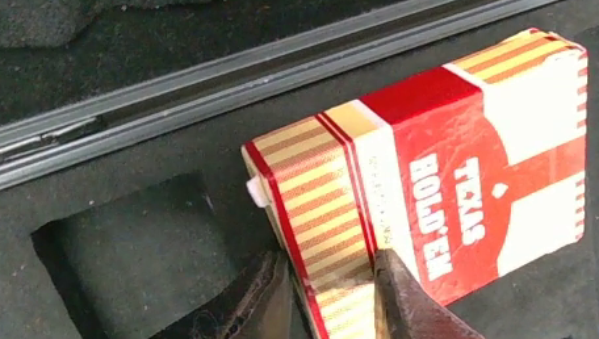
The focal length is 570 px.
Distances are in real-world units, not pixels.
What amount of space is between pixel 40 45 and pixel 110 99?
0.018 metres

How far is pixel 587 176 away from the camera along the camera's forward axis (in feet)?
0.666

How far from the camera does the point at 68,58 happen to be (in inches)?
4.99

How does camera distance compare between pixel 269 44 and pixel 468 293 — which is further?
pixel 468 293

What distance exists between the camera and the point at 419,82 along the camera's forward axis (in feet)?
0.479

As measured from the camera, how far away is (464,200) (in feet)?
0.484

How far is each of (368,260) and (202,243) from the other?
0.050m

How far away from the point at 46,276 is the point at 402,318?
0.087 metres

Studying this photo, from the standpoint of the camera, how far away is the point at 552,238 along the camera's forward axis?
0.540 feet

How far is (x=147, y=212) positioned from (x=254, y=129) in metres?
0.042

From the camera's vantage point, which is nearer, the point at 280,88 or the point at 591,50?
the point at 280,88

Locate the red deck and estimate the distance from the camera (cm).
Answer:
[453,187], 14.5 cm

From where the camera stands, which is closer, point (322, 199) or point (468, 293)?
point (322, 199)

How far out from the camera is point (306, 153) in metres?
0.132

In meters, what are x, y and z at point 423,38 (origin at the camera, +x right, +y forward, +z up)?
(0.033, 0.145, 0.034)

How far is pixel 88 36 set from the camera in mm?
130

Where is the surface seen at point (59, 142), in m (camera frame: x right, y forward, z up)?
(-0.051, 0.128, 0.006)

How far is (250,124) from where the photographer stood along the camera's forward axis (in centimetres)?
14.0
